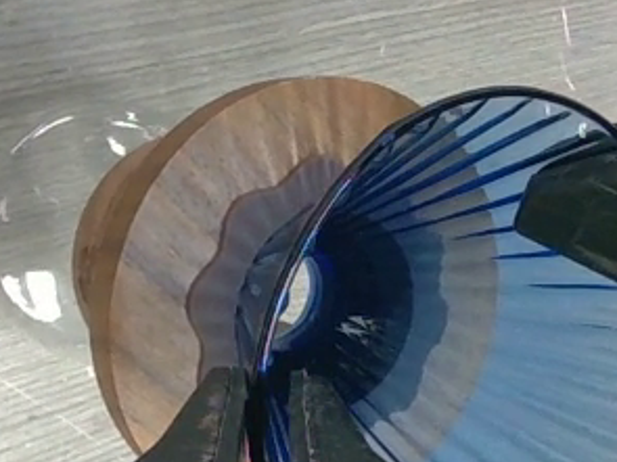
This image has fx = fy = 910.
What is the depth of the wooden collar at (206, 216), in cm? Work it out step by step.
True size ~ 7.3 cm
Edges: (95, 373), (306, 77)
Size in the image = sqrt((306 - 95)**2 + (373 - 77)**2) = 364 px
Depth = focal length * true size / size in the image = 910 * 7.3 / 364 = 18.2 cm
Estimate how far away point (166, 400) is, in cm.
17.9
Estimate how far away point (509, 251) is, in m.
0.187
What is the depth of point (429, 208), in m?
0.184
